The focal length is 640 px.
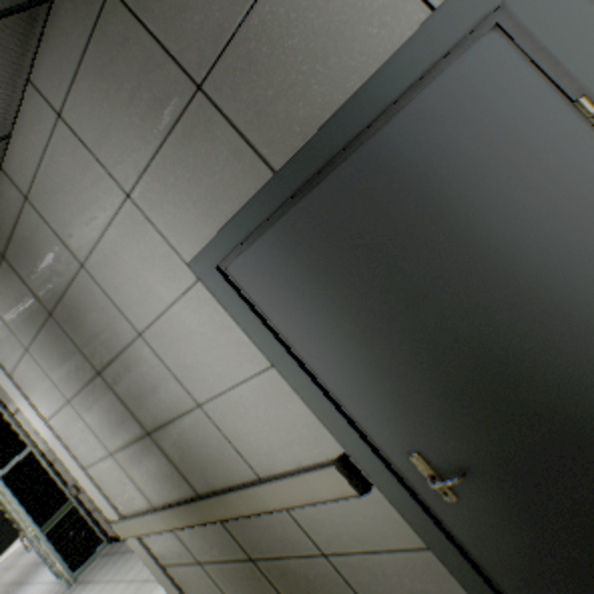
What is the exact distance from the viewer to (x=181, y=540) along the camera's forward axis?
16.0 ft

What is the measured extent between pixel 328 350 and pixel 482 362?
0.62 meters

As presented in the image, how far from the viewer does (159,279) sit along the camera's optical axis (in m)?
3.02

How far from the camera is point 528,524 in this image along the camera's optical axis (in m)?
2.48

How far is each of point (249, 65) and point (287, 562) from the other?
2.97 m

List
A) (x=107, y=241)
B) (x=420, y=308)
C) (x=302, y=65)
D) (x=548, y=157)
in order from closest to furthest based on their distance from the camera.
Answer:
(x=548, y=157), (x=302, y=65), (x=420, y=308), (x=107, y=241)

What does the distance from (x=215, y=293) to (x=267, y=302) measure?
11.2 inches

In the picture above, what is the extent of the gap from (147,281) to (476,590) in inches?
74.1

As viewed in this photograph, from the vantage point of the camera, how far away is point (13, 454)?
35.3 ft

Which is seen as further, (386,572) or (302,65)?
(386,572)

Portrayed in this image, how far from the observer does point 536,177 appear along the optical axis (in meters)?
1.65

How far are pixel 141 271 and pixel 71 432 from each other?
8.33ft

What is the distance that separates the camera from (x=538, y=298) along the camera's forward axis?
6.13 feet

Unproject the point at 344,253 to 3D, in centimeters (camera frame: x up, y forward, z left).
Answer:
(16, 219, -15)

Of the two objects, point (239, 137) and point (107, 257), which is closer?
point (239, 137)

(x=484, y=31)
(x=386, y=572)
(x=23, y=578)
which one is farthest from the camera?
(x=23, y=578)

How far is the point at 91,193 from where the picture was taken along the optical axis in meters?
2.94

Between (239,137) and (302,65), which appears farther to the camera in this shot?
(239,137)

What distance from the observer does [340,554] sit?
3.51 meters

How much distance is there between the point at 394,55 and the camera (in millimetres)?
1628

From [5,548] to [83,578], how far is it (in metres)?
13.7

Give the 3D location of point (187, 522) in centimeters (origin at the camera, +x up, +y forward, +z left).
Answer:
(-141, 444, 74)

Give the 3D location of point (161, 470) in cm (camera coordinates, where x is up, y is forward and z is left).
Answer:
(-108, 437, 91)
